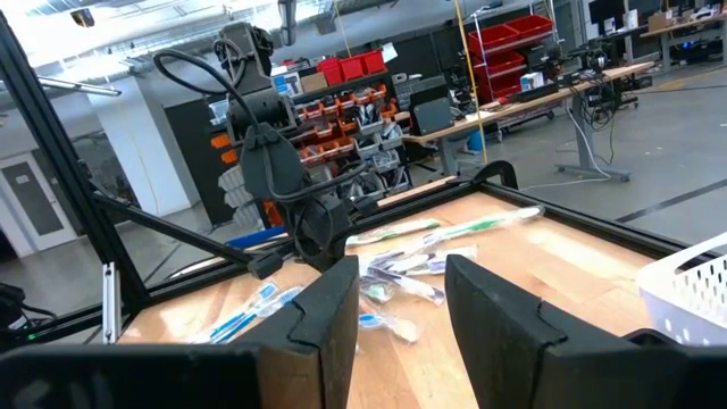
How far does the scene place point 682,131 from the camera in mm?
3167

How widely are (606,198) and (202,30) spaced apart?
4693 millimetres

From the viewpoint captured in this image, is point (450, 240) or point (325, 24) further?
point (325, 24)

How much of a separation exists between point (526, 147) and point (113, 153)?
17.297 feet

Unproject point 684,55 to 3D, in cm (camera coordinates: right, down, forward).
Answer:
(442.2, -210.2, 505.9)

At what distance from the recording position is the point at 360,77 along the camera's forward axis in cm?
220.9

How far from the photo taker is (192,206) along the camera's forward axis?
520.0 cm

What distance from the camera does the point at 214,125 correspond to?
2.57m

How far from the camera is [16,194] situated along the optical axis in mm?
4703

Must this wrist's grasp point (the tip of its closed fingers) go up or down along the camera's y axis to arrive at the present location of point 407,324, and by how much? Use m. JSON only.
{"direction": "down", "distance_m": 0.114}

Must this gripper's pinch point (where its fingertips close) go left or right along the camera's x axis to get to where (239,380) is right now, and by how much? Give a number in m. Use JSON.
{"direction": "left", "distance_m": 0.023}

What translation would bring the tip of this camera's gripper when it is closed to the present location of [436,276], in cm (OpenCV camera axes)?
(8.6, 7.5, 38.7)

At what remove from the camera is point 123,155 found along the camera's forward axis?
4.90 metres

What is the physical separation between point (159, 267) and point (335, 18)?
12.301 feet

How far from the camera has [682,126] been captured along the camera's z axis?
128.21 inches

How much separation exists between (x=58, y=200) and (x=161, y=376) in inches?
247.76

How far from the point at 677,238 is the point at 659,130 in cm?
214.4

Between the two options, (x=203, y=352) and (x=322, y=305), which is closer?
(x=203, y=352)

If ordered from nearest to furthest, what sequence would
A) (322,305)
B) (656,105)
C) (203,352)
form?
(203,352) → (322,305) → (656,105)

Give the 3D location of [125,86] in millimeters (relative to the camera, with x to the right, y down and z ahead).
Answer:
(-3139, -1572, 4783)

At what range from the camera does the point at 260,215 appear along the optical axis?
2708 mm

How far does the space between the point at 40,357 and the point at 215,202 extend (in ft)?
14.30

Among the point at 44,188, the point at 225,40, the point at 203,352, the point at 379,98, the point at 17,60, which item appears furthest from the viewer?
the point at 44,188

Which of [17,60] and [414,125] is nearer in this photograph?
[17,60]

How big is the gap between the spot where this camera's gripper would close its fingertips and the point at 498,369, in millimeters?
42

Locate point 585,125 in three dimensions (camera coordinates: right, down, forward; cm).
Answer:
(162.6, -60.0, 269.6)

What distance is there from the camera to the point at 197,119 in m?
3.85
